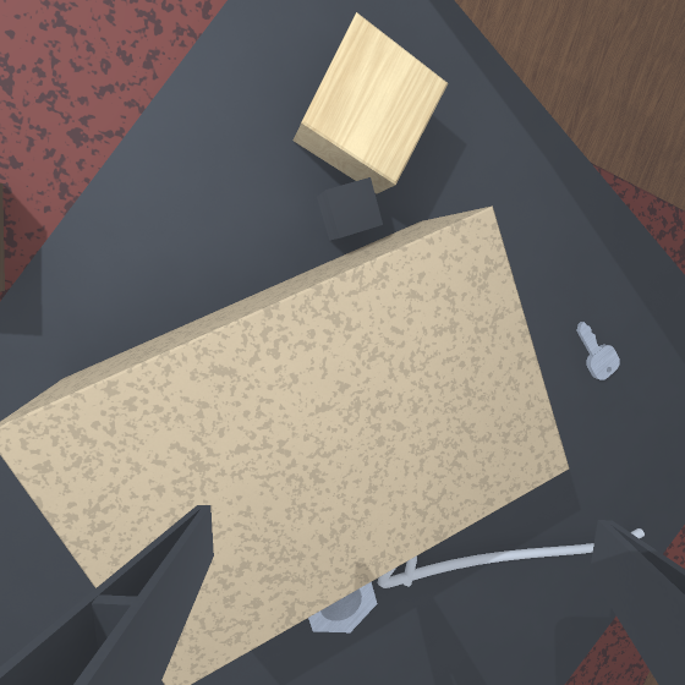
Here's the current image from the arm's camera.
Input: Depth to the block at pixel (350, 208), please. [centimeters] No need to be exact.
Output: Roughly 20 cm
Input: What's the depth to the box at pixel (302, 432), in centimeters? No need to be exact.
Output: Roughly 16 cm
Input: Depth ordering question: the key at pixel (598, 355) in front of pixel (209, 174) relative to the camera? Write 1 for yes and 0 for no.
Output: 0
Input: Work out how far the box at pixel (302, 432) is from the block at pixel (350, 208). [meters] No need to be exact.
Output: Roughly 0.10 m
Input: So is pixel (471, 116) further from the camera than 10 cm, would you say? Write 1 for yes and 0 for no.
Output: 1
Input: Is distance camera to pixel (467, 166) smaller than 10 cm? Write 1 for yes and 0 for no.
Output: 0
